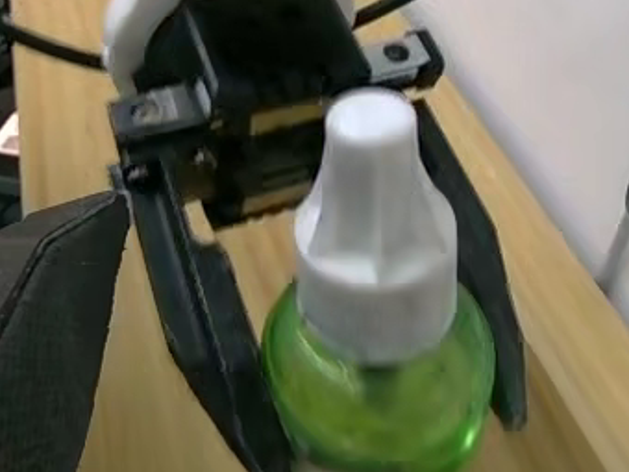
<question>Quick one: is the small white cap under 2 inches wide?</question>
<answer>Yes</answer>
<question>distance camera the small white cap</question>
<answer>3.9 inches</answer>
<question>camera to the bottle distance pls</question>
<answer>4.3 inches</answer>
